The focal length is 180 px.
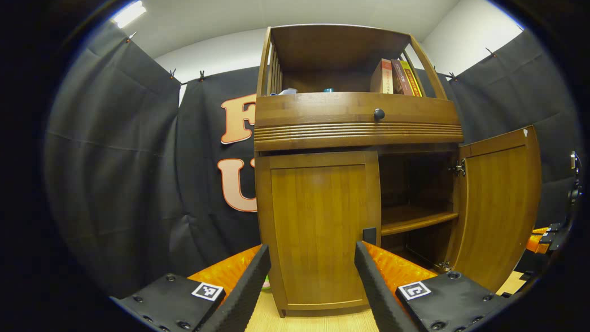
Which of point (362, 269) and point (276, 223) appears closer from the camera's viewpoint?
point (362, 269)

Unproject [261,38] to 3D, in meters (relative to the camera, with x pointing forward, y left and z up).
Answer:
(1.396, 0.388, 1.486)

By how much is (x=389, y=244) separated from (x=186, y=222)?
3.491 ft

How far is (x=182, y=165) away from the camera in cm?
89.6

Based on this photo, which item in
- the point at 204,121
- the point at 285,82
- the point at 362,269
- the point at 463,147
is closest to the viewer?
the point at 362,269

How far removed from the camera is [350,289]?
0.36m

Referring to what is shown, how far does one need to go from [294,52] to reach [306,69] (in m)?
0.14

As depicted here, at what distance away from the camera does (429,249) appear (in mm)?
477

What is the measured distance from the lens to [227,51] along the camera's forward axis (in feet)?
4.17

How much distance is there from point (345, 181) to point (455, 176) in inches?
13.91

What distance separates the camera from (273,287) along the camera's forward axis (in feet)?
1.24

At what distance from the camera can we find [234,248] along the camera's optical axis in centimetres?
92.7

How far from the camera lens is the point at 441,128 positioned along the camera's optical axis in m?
0.36

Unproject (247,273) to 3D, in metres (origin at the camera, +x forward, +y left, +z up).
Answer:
(0.099, 0.034, -0.082)

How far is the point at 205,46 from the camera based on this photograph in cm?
147.8

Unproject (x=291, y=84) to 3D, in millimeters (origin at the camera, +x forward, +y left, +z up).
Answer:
(792, 23, 446)

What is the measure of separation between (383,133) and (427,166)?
0.34 metres

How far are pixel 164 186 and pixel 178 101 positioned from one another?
2.078ft

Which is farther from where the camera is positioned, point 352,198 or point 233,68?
point 233,68

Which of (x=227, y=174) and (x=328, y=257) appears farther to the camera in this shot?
(x=227, y=174)

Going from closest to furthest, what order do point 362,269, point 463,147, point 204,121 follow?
point 362,269, point 463,147, point 204,121

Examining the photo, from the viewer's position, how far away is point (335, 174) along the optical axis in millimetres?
393

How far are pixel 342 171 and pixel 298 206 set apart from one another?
133 millimetres
